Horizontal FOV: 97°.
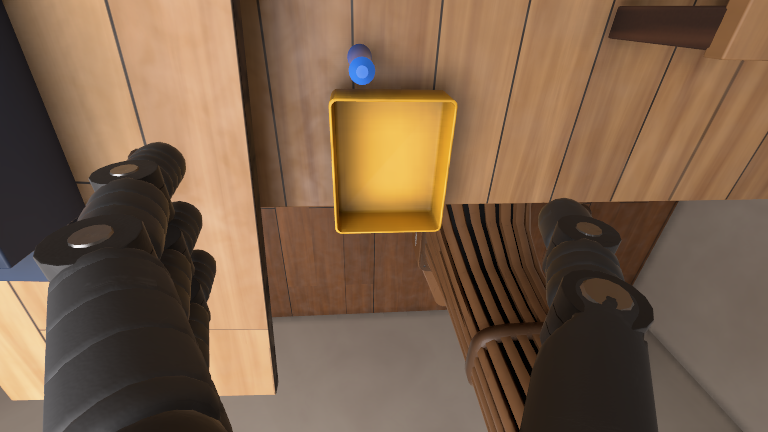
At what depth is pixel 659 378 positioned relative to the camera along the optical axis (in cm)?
141.0

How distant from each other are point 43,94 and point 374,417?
129.9cm

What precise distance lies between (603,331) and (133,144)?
0.370 metres

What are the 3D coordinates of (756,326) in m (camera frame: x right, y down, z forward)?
(1.302, 0.386, 1.190)

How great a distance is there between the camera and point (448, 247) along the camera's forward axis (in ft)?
3.316

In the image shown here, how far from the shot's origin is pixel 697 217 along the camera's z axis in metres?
1.388

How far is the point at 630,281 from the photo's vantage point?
5.588 ft

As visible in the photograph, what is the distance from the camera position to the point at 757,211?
1181mm

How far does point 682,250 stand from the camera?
1.455 metres

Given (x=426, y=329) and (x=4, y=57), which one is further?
(x=426, y=329)

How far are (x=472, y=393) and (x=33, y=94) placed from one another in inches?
57.61

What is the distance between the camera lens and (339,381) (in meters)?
1.359

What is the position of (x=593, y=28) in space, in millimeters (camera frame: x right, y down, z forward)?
(224, -200, 363)

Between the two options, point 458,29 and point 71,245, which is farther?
point 458,29

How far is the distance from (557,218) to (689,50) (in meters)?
0.424

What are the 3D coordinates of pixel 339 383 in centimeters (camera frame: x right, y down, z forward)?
(-17.7, 66.5, 135.2)

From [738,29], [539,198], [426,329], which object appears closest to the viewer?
[738,29]

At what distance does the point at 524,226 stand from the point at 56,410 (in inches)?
42.10

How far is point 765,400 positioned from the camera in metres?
1.168

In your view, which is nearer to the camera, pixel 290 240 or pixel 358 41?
pixel 358 41

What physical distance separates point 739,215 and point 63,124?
1830 mm

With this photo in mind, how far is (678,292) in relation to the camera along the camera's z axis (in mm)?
1476

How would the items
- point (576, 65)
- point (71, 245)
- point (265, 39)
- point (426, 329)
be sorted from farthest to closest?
point (426, 329) > point (576, 65) > point (265, 39) > point (71, 245)
